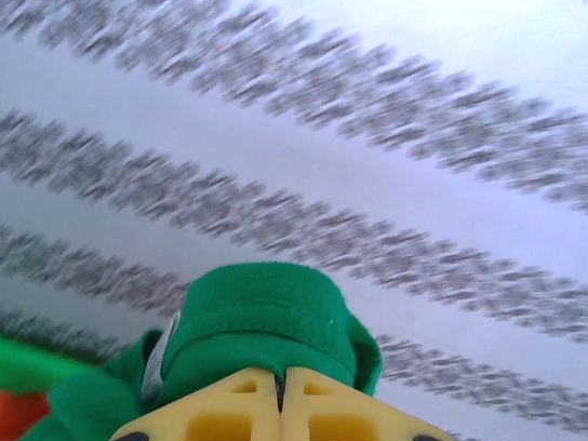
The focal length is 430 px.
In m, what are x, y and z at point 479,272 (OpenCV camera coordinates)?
(0.174, 0.050, 0.404)

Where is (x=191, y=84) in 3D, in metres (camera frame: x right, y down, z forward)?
(-0.080, -0.105, 0.331)

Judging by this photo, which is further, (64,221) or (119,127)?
(64,221)

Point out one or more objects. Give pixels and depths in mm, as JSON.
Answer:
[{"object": "dark green t-shirt", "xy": [259, 317], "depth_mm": 98}]

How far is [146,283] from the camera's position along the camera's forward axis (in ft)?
1.481

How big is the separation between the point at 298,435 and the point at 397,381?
0.478 metres

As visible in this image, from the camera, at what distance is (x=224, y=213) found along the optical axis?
39.4 centimetres

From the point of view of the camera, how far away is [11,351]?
46.3 cm

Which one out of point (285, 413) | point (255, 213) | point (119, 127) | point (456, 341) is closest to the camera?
point (285, 413)

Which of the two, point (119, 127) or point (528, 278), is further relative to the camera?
point (528, 278)

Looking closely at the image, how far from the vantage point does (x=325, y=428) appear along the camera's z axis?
0.071 meters

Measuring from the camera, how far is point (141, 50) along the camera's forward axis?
1.048ft

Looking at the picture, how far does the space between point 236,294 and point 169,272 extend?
356mm

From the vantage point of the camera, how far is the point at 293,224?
0.394 m

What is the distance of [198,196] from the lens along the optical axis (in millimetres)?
386

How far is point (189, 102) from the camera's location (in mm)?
339

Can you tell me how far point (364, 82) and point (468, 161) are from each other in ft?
0.348

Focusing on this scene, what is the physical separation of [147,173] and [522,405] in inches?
19.47
